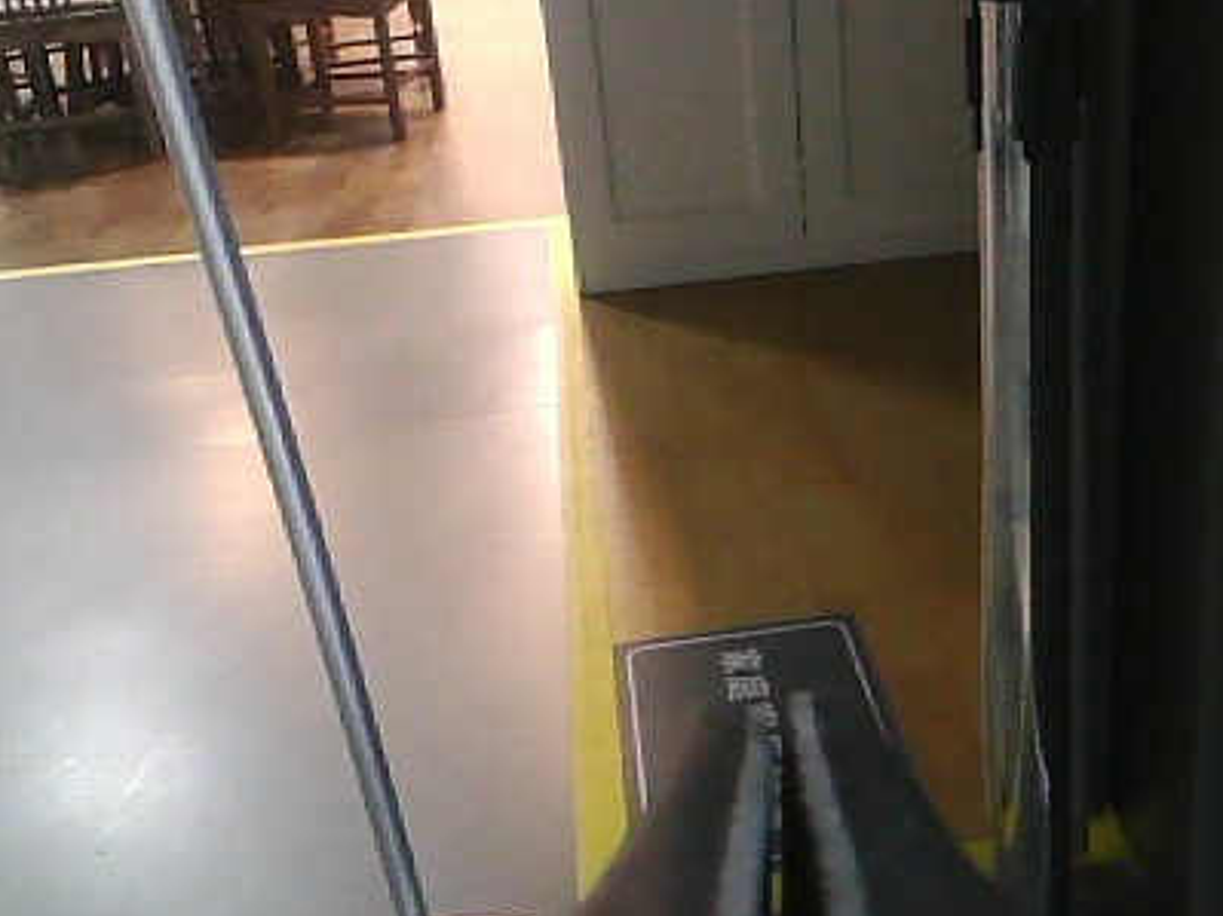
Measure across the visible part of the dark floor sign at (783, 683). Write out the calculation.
Physical size ≈ 28.8 cm
Opposite edges: (631, 728), (869, 659)
Apparent size = √((869 - 631)² + (728 - 659)²) = 248 px
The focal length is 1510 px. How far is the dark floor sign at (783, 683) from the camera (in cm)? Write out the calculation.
Depth = focal length · physical size / apparent size = 1510 · 28.8 / 248 = 175.4 cm
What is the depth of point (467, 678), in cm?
181.0
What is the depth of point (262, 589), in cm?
204.5
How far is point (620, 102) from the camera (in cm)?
290.2
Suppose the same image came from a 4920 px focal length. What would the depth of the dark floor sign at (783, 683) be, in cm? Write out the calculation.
Depth = focal length · physical size / apparent size = 4920 · 28.8 / 248 = 571.4 cm
